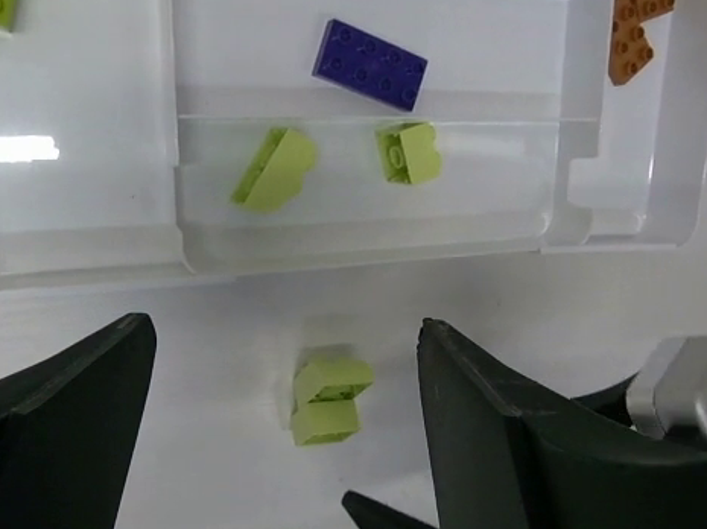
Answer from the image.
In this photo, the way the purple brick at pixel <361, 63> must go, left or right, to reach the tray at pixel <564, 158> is right.
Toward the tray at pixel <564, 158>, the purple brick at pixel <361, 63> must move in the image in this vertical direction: down.
